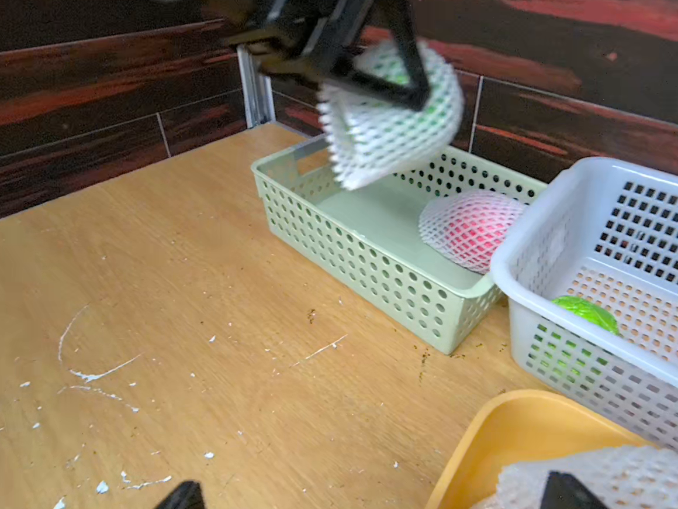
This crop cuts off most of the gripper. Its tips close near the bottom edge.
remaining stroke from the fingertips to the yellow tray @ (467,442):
10.4 cm
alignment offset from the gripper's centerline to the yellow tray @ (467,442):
Right by 5.8 cm, down by 9.9 cm
